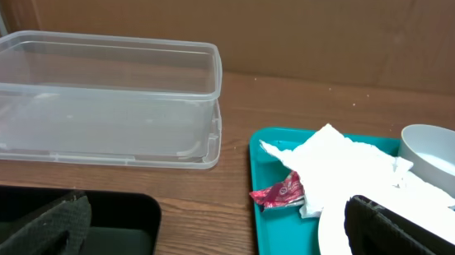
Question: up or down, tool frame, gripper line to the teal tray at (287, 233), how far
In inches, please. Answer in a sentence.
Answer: Offset is 6.2 in down.

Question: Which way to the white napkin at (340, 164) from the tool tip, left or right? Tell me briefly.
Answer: Right, that's it.

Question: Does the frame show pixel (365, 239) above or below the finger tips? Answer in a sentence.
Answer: In the frame, pixel (365, 239) is below the finger tips.

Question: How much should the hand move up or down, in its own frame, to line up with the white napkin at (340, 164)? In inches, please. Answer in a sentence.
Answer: You'd move 5.4 in down.

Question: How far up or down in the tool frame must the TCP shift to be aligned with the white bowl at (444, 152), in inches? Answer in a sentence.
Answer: Shift 5.8 in down.

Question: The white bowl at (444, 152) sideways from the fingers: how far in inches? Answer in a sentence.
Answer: It comes to 12.7 in right.

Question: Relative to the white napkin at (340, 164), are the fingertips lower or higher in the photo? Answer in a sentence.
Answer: The fingertips are lower in the photo.

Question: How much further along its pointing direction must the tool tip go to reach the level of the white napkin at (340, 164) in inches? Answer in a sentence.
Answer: That'd be 8.0 in.

